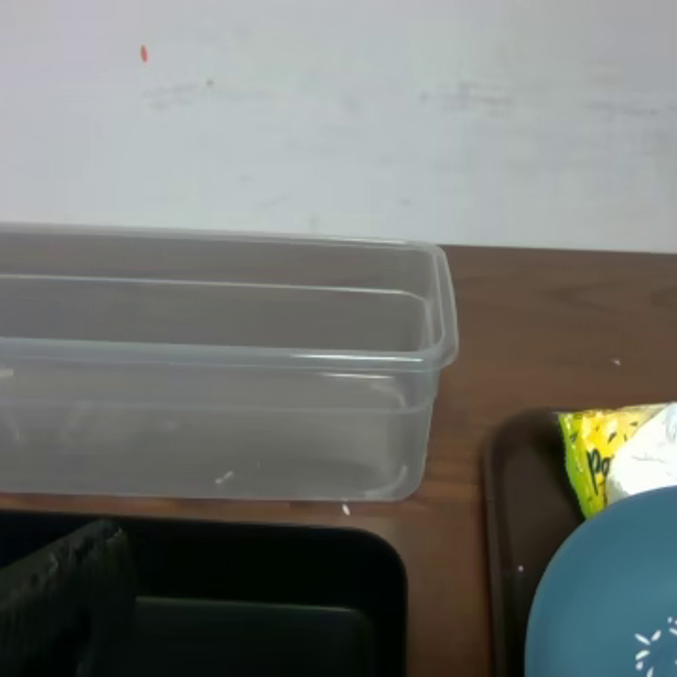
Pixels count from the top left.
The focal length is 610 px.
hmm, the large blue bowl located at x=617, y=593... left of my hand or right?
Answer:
I'm going with right.
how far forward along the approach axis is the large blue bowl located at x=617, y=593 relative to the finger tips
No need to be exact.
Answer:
About 11 centimetres, forward only.
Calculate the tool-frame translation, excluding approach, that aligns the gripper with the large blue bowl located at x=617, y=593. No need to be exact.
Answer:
It's 9 centimetres to the right and 14 centimetres down in the gripper's frame.
